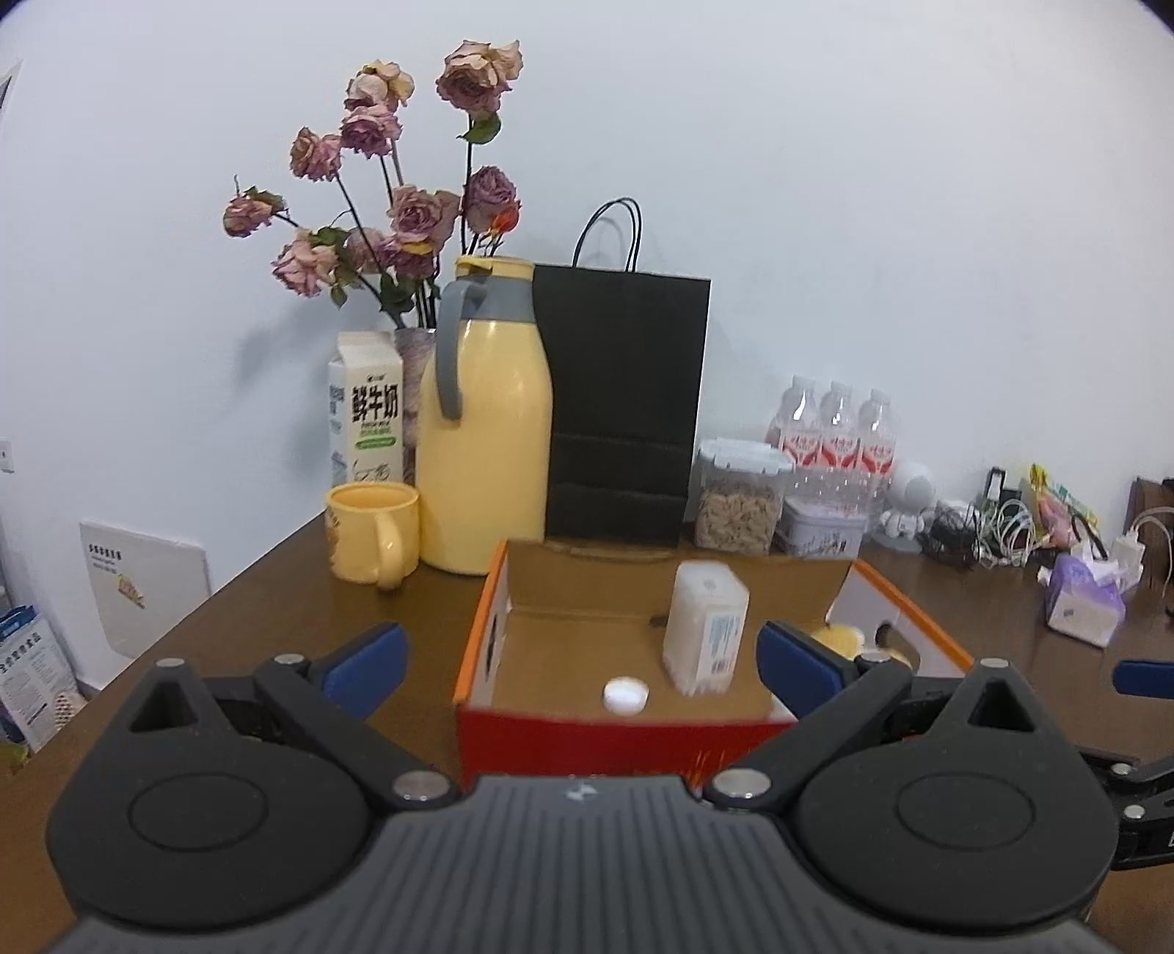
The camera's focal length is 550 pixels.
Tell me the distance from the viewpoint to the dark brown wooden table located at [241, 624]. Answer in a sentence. Relative to the camera, the dark brown wooden table sits at a depth of 39.7 cm.
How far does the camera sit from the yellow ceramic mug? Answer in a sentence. In this image, the depth of the yellow ceramic mug is roughly 48.1 cm.
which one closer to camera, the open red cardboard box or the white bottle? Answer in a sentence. Between the white bottle and the open red cardboard box, the nearer to the camera turns out to be the open red cardboard box.
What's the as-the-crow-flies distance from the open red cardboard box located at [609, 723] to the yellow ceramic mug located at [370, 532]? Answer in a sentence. The direct distance between the open red cardboard box and the yellow ceramic mug works out to 32.4 cm.
